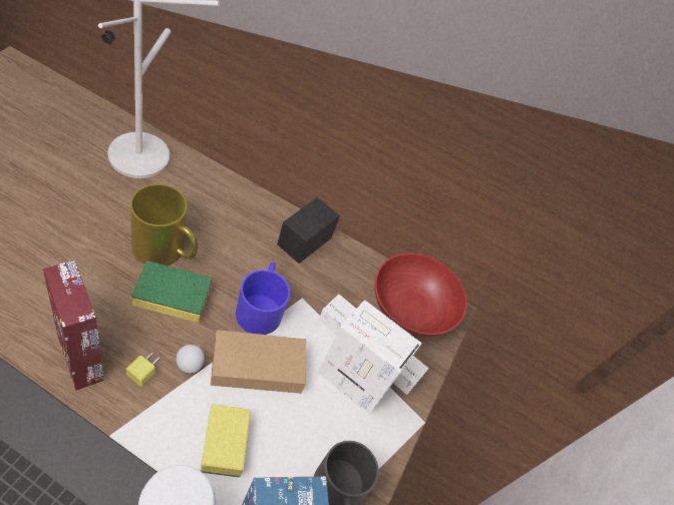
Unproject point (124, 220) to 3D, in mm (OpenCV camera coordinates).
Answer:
(-372, -55, 1103)

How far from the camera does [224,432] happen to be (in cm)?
89.0

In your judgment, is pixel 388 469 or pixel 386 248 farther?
pixel 386 248

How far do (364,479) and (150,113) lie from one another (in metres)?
2.042

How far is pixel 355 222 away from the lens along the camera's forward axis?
248.7cm

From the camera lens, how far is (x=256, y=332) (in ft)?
3.366

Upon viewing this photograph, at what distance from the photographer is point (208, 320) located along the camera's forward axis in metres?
1.028

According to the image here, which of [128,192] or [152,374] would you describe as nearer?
[152,374]

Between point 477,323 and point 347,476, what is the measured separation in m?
1.498

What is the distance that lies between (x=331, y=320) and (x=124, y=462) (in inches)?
15.14

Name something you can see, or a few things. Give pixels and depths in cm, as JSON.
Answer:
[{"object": "mug", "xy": [262, 297], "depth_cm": 107.4}, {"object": "box", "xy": [74, 324], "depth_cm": 76.9}]

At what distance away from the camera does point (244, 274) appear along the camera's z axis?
1098mm

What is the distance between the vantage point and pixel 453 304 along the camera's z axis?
1133mm

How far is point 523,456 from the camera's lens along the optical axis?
2.071 m

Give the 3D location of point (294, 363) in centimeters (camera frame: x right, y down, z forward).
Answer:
(-6.6, 17.0, 97.9)

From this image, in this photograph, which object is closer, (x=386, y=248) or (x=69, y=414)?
(x=69, y=414)

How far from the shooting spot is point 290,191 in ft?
8.206

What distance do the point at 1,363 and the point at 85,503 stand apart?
0.241 metres
